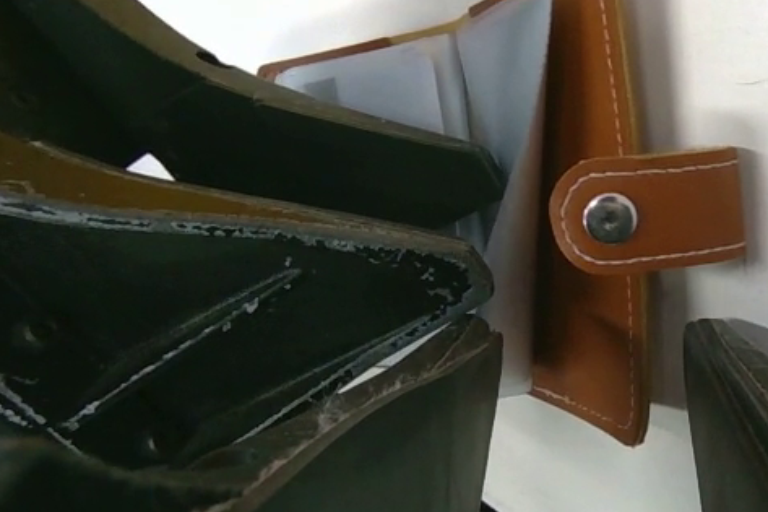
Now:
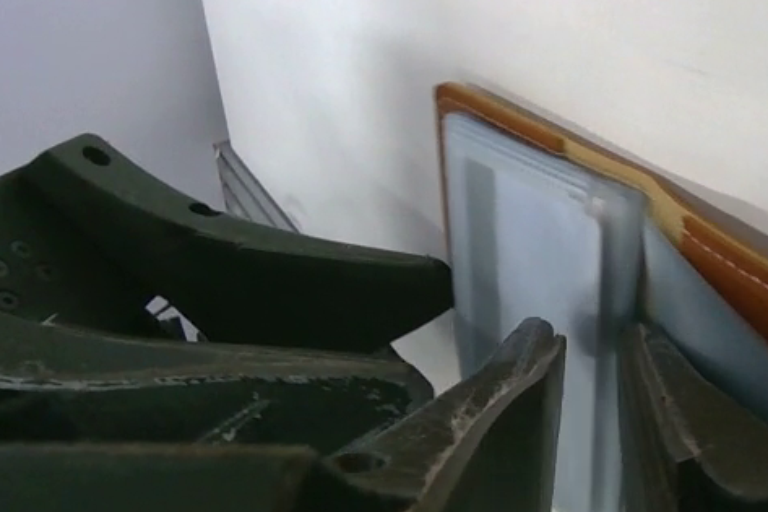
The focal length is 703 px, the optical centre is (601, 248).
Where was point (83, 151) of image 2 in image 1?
moved
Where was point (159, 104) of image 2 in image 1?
hidden
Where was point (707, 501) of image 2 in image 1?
on the gripper
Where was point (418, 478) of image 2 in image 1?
on the gripper
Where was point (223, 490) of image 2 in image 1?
on the gripper
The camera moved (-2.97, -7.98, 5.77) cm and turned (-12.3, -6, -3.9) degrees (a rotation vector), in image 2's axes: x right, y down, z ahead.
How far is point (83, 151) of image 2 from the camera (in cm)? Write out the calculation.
In image 1: it moved, so can't triangulate
Depth ≈ 20.3 cm
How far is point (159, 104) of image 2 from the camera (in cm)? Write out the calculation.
In image 1: hidden, so can't triangulate
Depth ≈ 55.7 cm
